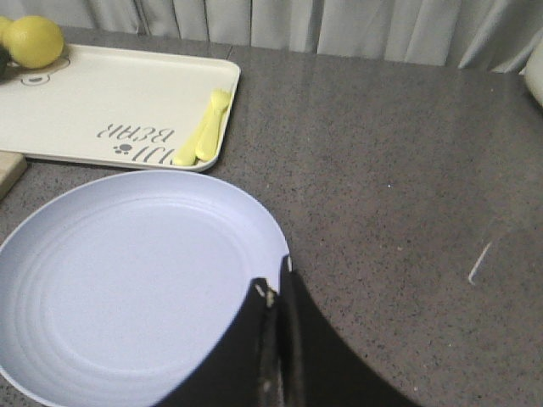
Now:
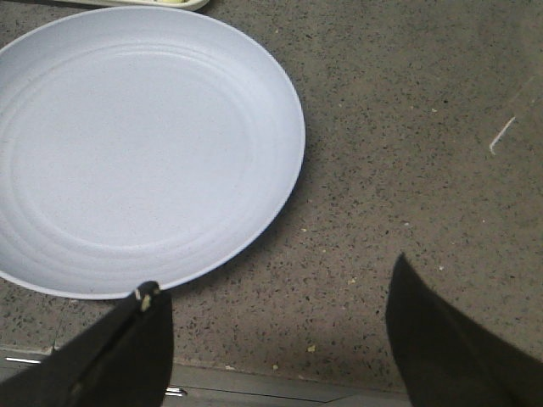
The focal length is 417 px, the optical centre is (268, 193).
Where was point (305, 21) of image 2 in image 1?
[290, 178]
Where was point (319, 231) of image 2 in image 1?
hidden
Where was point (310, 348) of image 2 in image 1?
out of view
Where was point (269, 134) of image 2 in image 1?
[261, 269]
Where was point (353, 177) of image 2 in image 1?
[334, 306]
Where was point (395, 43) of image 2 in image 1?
[364, 195]
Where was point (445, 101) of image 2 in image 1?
[408, 241]
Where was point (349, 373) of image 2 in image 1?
out of view
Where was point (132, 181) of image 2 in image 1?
[144, 311]
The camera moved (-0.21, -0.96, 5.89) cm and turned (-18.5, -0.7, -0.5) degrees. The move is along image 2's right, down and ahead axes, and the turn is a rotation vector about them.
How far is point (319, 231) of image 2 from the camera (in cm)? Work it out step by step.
In image 1: hidden, so can't triangulate
Estimated depth ~ 27.4 cm
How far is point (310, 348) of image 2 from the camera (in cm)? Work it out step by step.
In image 1: out of view, so can't triangulate
Estimated depth ~ 23.7 cm
